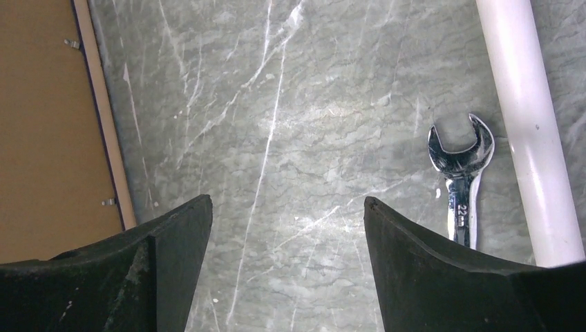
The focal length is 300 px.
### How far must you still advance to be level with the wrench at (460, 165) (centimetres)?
about 5.7 cm

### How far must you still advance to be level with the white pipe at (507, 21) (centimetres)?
about 9.4 cm

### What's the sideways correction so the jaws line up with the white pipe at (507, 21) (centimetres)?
right 12.7 cm

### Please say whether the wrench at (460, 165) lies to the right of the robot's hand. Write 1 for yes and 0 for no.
1

